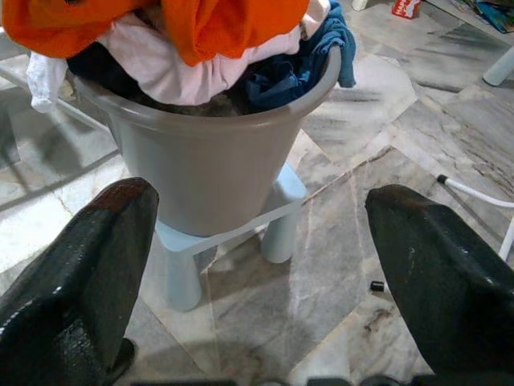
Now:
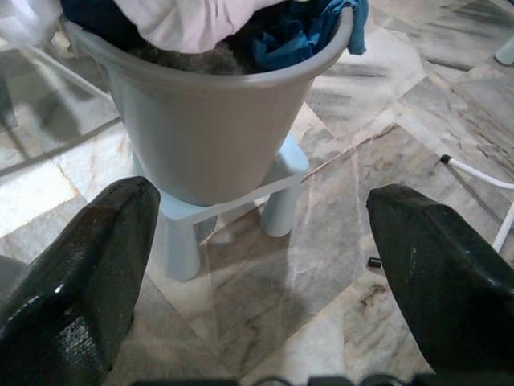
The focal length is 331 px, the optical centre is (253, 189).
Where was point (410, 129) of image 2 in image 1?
[406, 151]
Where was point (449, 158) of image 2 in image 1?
[445, 177]
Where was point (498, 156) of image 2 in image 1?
[494, 174]
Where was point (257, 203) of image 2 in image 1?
[257, 229]
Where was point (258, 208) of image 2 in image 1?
[258, 235]
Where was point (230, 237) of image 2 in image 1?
[231, 265]
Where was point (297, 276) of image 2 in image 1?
[300, 302]
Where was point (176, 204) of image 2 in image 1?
[176, 236]
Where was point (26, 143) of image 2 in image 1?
[27, 177]
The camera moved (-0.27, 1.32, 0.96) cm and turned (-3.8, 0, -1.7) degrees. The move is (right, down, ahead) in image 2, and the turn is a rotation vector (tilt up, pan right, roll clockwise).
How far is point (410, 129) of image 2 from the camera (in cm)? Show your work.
Same point in image 1: (406, 151)
Lens distortion: small
Corrected for the turn = (406, 151) rotated by (3.8, 0, 1.7) degrees = (409, 133)
Parallax in y = 133 − 129 = 4 px, too small to triangulate
Depth by eye ≈ 116.3 cm
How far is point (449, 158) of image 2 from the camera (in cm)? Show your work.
Same point in image 1: (445, 177)
Lens distortion: small
Corrected for the turn = (445, 177) rotated by (3.8, 0, 1.7) degrees = (446, 161)
Parallax in x = 446 − 449 = -3 px, too small to triangulate
Depth by eye ≈ 110.0 cm
